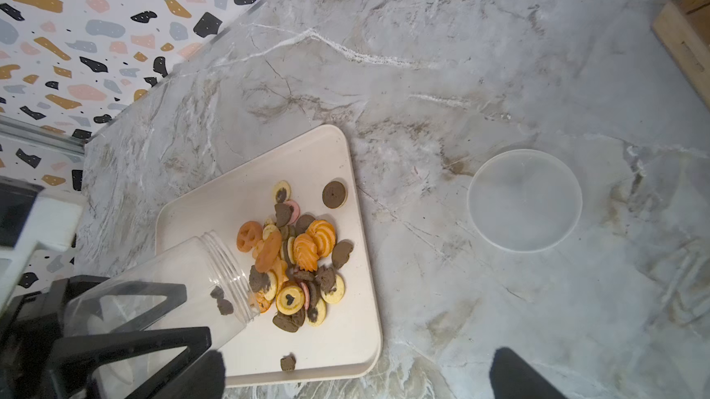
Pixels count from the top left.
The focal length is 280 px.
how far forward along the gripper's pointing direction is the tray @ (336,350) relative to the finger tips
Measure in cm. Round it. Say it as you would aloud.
fourteen centimetres

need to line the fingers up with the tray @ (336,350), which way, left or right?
left

